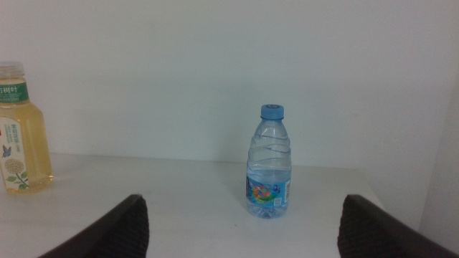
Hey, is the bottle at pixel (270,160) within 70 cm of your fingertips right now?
Yes.
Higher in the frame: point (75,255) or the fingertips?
The fingertips.
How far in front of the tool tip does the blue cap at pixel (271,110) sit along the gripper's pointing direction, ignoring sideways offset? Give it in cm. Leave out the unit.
32.0
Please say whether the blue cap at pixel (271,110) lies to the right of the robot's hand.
Yes.
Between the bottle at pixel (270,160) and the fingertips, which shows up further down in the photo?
The fingertips.
